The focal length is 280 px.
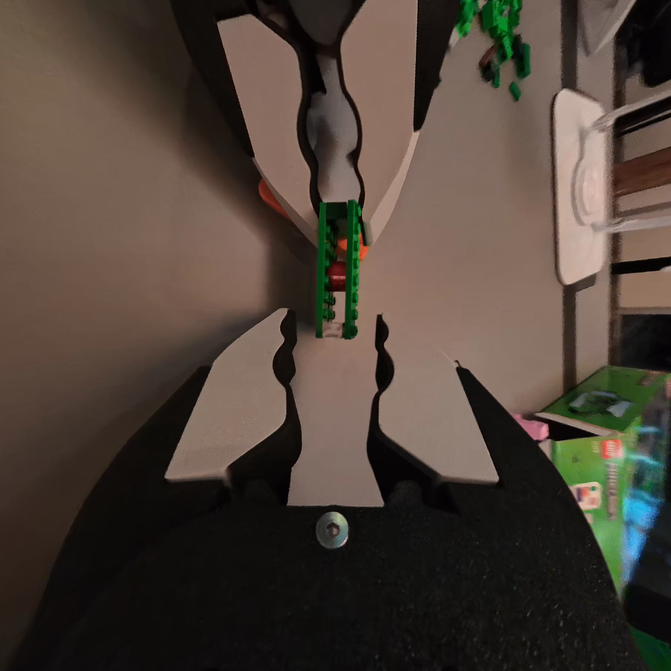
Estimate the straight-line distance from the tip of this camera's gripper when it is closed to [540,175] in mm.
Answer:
339

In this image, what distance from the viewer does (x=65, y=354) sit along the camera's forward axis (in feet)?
0.369

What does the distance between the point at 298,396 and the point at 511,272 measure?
0.870 ft

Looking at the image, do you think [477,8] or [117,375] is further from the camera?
[477,8]

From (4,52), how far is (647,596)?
1523 mm

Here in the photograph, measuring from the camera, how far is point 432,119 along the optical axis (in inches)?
8.58

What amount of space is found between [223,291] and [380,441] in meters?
0.112

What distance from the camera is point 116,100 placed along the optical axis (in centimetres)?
11.6

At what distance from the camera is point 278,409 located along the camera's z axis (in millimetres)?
77

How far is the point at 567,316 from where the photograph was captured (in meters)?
0.388

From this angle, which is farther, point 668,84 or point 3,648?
point 668,84

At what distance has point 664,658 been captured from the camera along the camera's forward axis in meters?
0.367

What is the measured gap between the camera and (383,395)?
0.082 m

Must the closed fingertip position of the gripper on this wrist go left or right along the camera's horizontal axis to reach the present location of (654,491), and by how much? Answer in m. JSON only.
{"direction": "right", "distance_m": 0.458}

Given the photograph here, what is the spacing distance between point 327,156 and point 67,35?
11.7cm

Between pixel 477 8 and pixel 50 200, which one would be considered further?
pixel 477 8

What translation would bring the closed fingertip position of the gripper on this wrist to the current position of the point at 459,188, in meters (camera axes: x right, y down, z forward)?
(0.106, -0.116, 0.098)

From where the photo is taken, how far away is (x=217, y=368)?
9.1cm

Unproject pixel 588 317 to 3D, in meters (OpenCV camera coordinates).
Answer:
(0.389, -0.028, 0.434)

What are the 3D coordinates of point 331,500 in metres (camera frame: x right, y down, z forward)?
(-0.003, 0.111, 0.189)

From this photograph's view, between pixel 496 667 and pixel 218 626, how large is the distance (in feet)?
0.123

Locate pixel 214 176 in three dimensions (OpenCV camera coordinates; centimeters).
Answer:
(-5.9, -7.8, 13.8)

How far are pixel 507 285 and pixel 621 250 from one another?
376.2cm

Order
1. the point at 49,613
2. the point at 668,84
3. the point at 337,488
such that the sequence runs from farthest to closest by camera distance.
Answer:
the point at 668,84 > the point at 337,488 > the point at 49,613

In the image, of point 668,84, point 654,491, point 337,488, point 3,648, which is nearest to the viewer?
point 3,648

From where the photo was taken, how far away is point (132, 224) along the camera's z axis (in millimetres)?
122

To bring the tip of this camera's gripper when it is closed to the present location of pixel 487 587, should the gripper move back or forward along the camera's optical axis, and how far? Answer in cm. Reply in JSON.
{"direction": "back", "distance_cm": 10.0}
